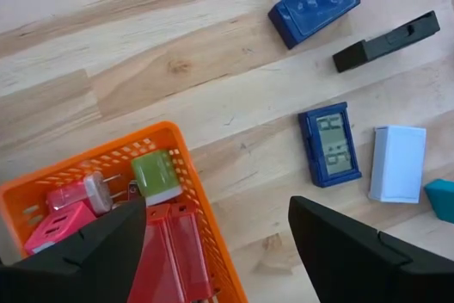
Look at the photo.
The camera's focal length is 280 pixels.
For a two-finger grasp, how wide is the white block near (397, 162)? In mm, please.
38 mm.
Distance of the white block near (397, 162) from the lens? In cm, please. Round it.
22 cm.
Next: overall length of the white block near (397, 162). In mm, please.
61 mm.
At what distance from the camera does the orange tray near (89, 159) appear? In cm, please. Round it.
16 cm.
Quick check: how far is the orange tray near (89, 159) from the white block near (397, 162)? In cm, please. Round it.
23 cm.
